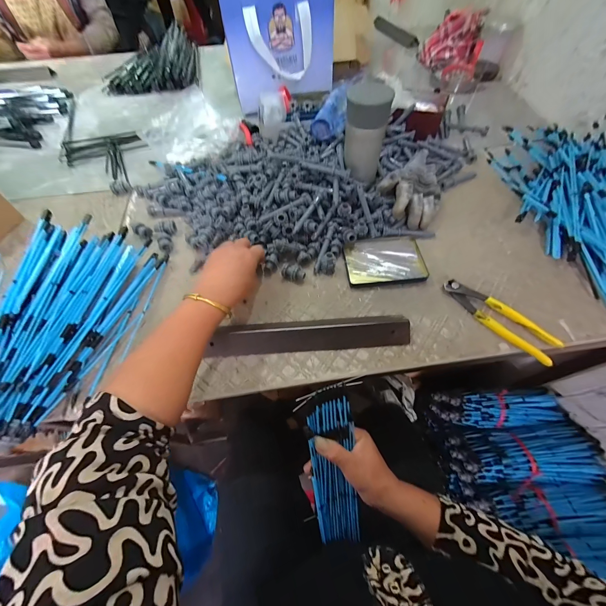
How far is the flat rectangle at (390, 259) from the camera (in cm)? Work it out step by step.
Edge pixels: (345, 265), (422, 257)
True size across the line of sight ≈ 13.4 cm
Size in the image = √((422 - 345)² + (265 - 257)²) = 77 px
Focal length ≈ 270 px
Depth = focal length · true size / size in the image = 270 · 13.4 / 77 = 47.0 cm
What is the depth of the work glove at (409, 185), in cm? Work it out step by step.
Edge pixels: (394, 170), (427, 227)
True size across the line of sight ≈ 12.9 cm
Size in the image = √((427 - 394)² + (227 - 170)²) = 66 px
Depth = focal length · true size / size in the image = 270 · 12.9 / 66 = 52.8 cm
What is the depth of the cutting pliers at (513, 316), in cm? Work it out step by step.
Edge pixels: (443, 289), (552, 360)
True size across the line of sight ≈ 19.2 cm
Size in the image = √((552 - 443)² + (360 - 289)²) = 130 px
Depth = focal length · true size / size in the image = 270 · 19.2 / 130 = 39.9 cm
